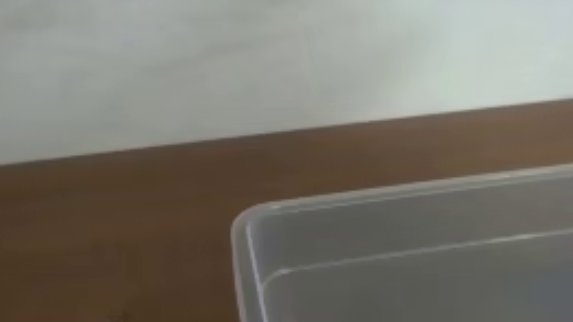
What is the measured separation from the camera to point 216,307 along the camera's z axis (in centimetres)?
41.3

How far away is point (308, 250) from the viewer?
320 millimetres

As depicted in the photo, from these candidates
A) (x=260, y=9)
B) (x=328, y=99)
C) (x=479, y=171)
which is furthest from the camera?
(x=328, y=99)

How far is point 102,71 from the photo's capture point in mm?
605

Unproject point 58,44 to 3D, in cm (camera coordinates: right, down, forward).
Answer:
(-18.5, -9.4, 59.2)

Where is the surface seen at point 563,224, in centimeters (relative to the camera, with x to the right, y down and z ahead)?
(13.2, 3.1, 33.6)

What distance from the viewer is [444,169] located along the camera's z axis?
1.822 ft

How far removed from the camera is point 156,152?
62.3 centimetres

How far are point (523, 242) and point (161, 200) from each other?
0.291 metres

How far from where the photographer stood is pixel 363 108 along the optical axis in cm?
65.2

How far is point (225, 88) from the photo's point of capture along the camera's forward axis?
62.6 cm

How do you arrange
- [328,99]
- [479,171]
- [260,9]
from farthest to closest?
[328,99], [260,9], [479,171]

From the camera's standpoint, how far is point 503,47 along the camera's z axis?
64.9cm

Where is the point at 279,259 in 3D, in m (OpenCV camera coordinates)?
(-0.003, 0.044, 0.316)

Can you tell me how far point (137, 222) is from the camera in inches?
20.24

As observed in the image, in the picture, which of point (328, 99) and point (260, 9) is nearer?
point (260, 9)

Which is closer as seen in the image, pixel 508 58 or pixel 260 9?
pixel 260 9

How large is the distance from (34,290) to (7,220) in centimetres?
10.7

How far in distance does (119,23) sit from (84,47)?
0.035 meters

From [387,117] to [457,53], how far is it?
0.275ft

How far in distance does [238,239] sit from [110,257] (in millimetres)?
208

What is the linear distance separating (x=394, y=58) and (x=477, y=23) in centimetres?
8.0

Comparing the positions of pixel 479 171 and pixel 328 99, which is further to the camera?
pixel 328 99
